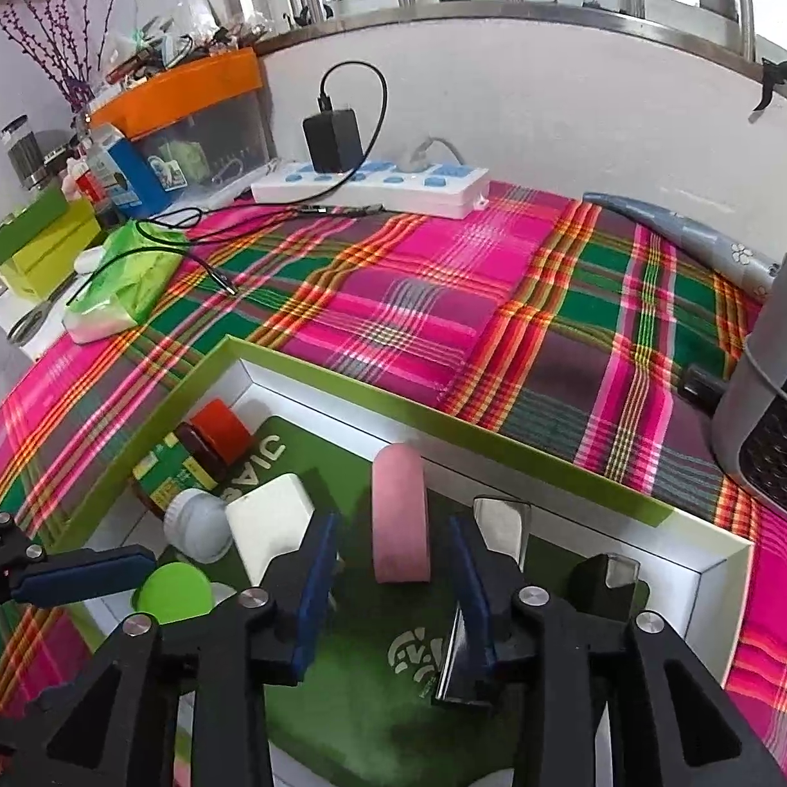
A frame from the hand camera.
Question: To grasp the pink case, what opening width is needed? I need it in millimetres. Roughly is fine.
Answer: The real-world width of the pink case is close to 18 millimetres.

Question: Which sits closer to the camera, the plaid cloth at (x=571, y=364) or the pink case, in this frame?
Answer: Measured from the camera, the closer of the plaid cloth at (x=571, y=364) and the pink case is the pink case.

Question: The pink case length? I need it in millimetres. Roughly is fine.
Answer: The estimate for the length of the pink case is 48 millimetres.

